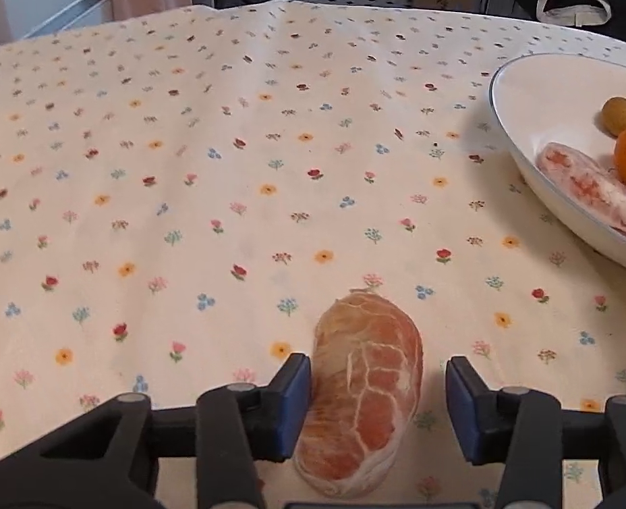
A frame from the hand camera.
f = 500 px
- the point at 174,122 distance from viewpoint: 27.6 cm
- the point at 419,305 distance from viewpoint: 19.5 cm
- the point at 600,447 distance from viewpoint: 8.5 cm
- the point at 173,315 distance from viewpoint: 18.7 cm
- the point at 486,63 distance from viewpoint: 34.9 cm
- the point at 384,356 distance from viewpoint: 14.5 cm
